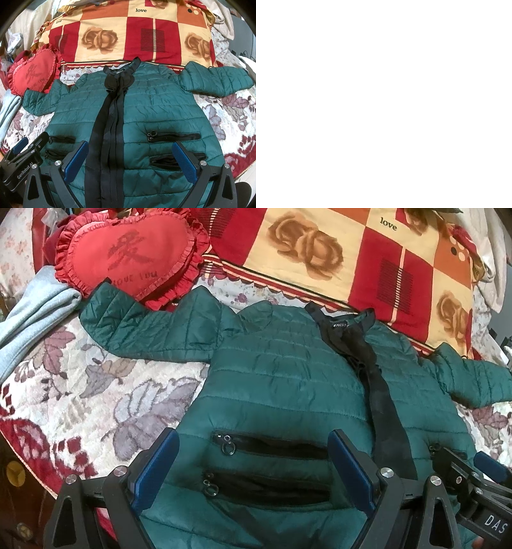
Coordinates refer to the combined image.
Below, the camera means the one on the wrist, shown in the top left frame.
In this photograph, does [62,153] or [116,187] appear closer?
[116,187]

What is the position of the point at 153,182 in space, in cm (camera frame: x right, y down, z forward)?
(3.7, 10.7, 12.3)

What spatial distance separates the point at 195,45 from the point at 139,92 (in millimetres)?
426

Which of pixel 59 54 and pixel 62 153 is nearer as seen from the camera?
pixel 62 153

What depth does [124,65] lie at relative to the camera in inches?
16.44

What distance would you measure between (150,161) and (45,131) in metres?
0.300

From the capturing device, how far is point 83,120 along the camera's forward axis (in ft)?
0.714

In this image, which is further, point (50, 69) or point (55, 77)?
point (55, 77)

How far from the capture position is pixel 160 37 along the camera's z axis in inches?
13.98

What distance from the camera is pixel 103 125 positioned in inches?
7.82

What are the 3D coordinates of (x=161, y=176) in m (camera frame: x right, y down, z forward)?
(0.051, 0.100, 0.127)

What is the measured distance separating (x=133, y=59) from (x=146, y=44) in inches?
3.94

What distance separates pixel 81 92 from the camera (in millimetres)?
323

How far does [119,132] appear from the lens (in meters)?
0.185

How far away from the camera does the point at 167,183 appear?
0.118 meters

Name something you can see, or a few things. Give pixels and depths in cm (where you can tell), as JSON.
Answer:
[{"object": "dark green quilted jacket", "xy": [157, 109], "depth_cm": 21.2}, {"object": "red heart-shaped cushion", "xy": [33, 75]}]

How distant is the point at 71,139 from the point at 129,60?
15.33 inches

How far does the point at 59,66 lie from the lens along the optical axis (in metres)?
0.422
